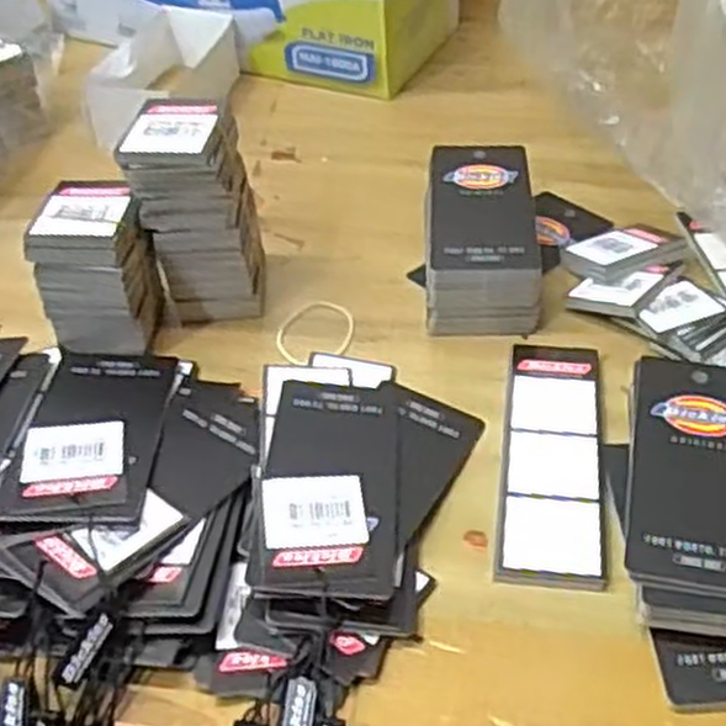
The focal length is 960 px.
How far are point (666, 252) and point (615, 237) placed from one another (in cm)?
3.1

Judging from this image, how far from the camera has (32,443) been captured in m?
0.366

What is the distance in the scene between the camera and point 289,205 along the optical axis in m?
0.532

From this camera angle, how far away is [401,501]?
0.361 metres

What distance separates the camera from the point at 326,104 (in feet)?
2.037

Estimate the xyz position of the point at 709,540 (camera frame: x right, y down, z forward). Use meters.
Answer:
(0.119, 0.061, 0.325)

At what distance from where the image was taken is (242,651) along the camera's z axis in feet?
1.075

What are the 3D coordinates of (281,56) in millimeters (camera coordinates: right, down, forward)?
(-54, -204, 628)

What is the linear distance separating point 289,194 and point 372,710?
0.310 m

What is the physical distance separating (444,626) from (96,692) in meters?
0.114

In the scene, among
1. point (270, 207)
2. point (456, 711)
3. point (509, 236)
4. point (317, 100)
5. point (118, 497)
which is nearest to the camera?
point (456, 711)

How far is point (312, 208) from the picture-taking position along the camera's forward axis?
1.734 ft

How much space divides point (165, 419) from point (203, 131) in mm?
122

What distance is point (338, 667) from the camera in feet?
1.047

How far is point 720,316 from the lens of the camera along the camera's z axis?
416 mm

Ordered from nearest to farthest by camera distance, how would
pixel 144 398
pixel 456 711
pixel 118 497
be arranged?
pixel 456 711 → pixel 118 497 → pixel 144 398

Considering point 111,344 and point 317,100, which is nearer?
point 111,344

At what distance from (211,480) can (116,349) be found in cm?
9.6

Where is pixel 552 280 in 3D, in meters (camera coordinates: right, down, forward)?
(0.093, -0.041, 0.463)

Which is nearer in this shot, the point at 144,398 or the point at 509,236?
the point at 144,398

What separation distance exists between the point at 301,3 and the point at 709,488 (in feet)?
1.327

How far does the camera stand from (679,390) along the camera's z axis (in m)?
0.378

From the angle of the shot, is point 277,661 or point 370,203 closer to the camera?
point 277,661
